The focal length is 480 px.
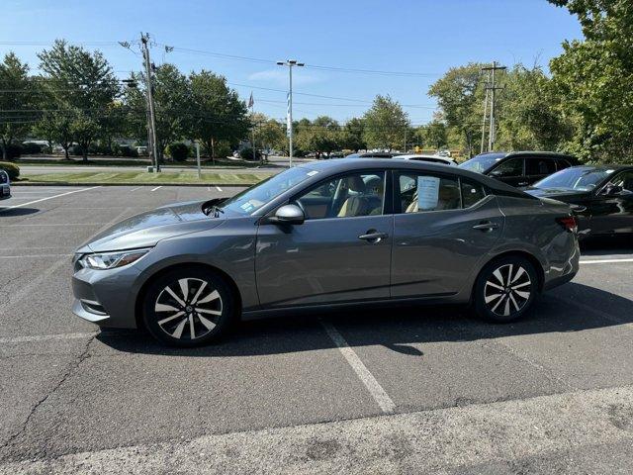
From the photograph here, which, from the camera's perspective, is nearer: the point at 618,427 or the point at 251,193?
the point at 618,427

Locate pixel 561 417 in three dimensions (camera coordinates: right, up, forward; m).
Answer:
(1.57, -1.15, 3.10)

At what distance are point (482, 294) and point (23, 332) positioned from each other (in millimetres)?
4215

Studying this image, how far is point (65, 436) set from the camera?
9.08ft

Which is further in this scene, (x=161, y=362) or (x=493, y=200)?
(x=493, y=200)

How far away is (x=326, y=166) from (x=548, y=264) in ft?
7.82

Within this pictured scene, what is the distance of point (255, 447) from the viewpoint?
8.92 feet

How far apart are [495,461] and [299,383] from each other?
137cm

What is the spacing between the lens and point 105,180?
973 inches

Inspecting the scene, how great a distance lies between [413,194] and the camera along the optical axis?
4453 mm

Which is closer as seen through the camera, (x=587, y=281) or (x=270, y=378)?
(x=270, y=378)

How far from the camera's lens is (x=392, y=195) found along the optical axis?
172 inches

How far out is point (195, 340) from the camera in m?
3.96

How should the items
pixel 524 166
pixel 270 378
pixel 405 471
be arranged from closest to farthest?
pixel 405 471 → pixel 270 378 → pixel 524 166

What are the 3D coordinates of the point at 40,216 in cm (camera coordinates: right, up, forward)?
(-673, 52, 1173)

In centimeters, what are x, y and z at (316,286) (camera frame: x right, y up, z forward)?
(0, -42, 409)

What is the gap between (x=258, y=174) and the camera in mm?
35000

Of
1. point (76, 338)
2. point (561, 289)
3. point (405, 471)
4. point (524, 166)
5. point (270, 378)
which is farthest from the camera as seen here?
point (524, 166)

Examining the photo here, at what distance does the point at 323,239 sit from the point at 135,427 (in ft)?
6.48

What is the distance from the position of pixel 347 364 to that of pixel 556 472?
1.59 metres

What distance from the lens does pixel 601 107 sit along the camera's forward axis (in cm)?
1398

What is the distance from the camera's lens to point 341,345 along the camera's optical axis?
13.5ft

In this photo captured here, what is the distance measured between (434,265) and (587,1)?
13283mm
